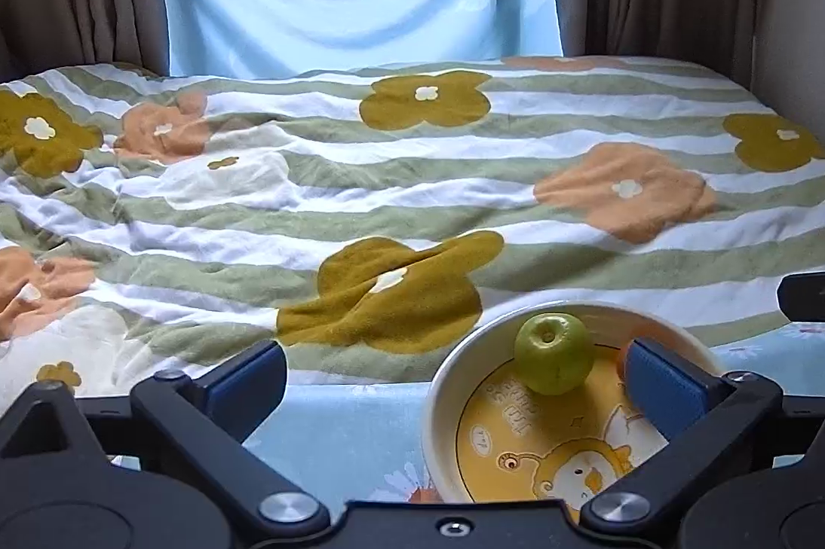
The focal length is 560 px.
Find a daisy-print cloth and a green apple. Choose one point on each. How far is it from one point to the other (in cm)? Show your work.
Daisy-print cloth: pixel (348, 442), depth ≈ 34.5 cm
Green apple: pixel (553, 347), depth ≈ 33.8 cm
Offset in the image plane ≈ 14.7 cm
Depth offset = 34.5 - 33.8 = 0.7 cm
Total distance = sqrt(offset in the image plane^2 + depth offset^2) = sqrt(14.7^2 + 0.7^2) = 14.7 cm
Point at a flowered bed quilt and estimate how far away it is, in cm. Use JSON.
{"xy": [93, 228], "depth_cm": 86.3}
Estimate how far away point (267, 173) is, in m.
0.95
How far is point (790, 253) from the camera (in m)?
0.71
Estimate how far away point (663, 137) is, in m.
1.01
